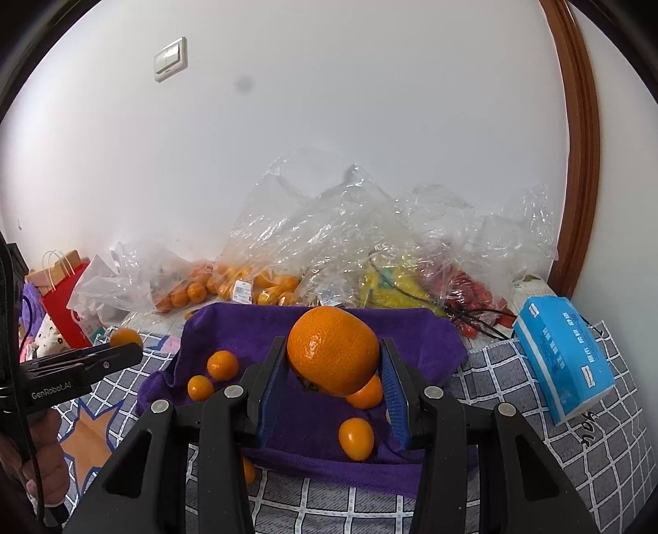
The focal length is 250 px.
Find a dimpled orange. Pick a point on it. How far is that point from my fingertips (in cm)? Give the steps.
Where the fingertips would meet: at (335, 349), depth ≈ 12.9 cm
Dimpled orange: at (332, 347), depth ≈ 9.9 cm
Forward = object depth - fingertip depth = 9.9 - 12.9 = -3.0 cm
Right of the fingertips ≈ -0.2 cm
Down from the fingertips ≈ -0.9 cm
Distance = √(forward² + right² + down²) = √((-3.0)² + (-0.2)² + (-0.9)²) = 3.1 cm
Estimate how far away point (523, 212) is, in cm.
30.6
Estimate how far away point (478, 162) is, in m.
0.348
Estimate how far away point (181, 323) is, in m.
0.398
